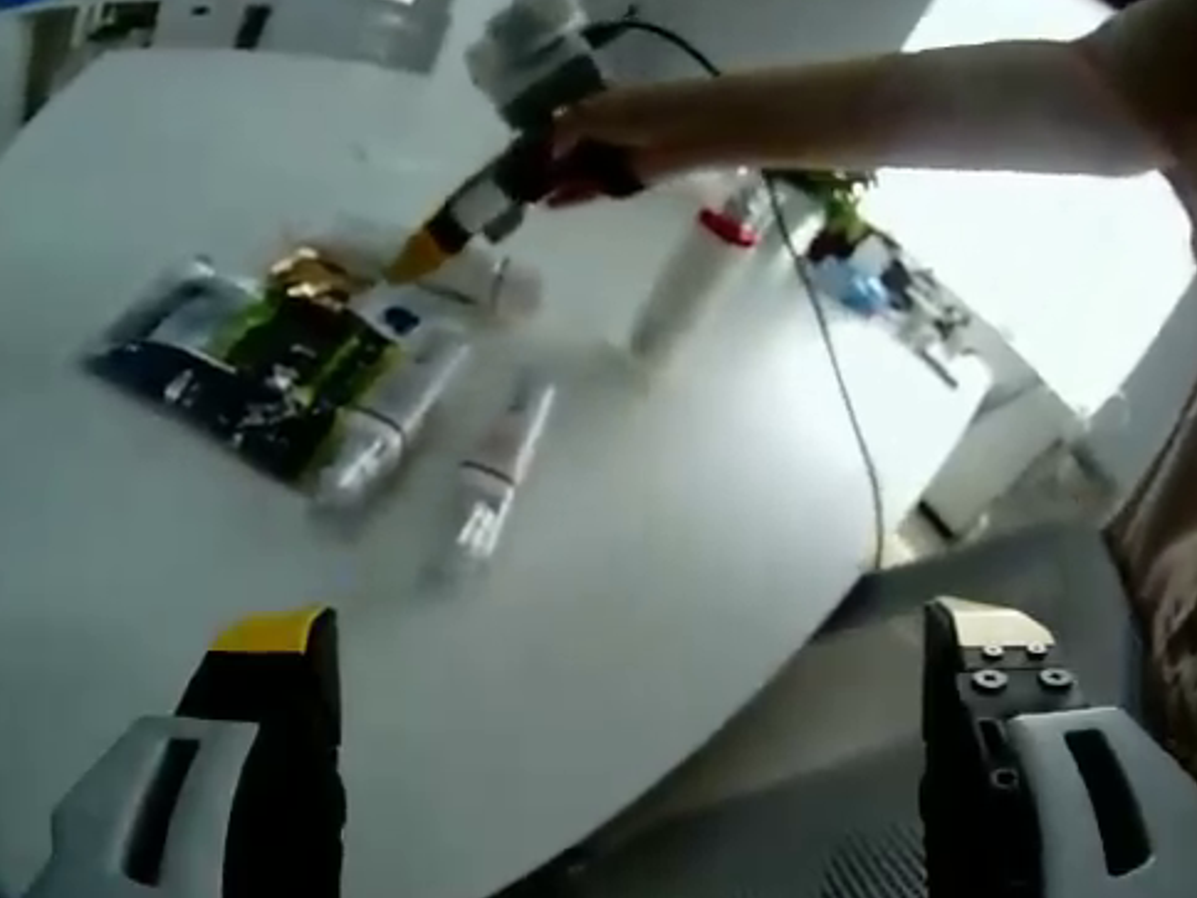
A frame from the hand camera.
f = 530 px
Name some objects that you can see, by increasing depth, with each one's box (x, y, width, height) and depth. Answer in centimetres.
white plastic tube: [314, 331, 156, 176], 21.2 cm
white plastic tube: [438, 374, 118, 205], 21.6 cm
green potted plant: [769, 168, 106, 92], 99.3 cm

